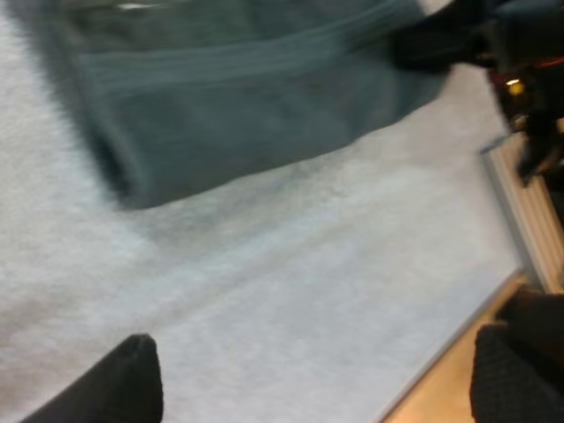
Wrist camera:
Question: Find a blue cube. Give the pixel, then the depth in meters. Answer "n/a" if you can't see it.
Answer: n/a

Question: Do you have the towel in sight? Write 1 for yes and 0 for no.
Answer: 1

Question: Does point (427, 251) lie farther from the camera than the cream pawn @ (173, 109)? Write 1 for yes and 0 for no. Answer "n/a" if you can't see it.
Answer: n/a

